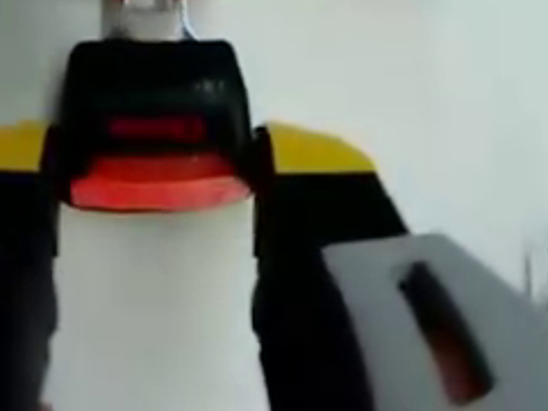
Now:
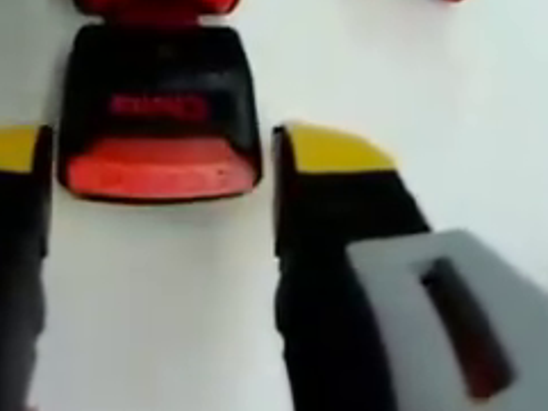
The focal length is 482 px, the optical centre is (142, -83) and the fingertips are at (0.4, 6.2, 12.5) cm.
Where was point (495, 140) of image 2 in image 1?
[472, 98]
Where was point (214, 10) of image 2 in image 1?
out of view
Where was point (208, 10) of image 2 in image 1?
out of view
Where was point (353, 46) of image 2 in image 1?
[333, 7]
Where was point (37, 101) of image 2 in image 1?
[37, 82]
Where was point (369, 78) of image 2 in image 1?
[349, 36]
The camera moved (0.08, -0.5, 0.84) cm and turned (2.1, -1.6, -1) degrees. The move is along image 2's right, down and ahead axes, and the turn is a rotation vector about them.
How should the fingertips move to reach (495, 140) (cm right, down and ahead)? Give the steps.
In image 1: (472, 98)
Lens distortion: too large to triangulate
Depth ≈ 12.3 cm
Right of the camera ≈ 12.5 cm
Down from the camera ≈ 7.9 cm
Offset = (right, down, depth) - fingertips = (12.5, 7.9, 12.3) - (0.4, 6.2, 12.5) = (12.1, 1.7, -0.2) cm
Would closing now pinch that exact spot? no
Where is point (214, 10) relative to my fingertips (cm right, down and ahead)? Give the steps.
In image 1: out of view, so can't triangulate
Depth ≈ 13.7 cm
Right of the camera = (x - centre x) · depth / focal length = (214 - 142) · 13.7 / 482 = 2.0 cm
Down from the camera = (y - centre y) · depth / focal length = (10 - (-83)) · 13.7 / 482 = 2.6 cm
Offset = (right, down, depth) - fingertips = (2.0, 2.6, 13.7) - (0.4, 6.2, 12.5) = (1.6, -3.6, 1.2) cm
Would closing now pinch that exact spot? no
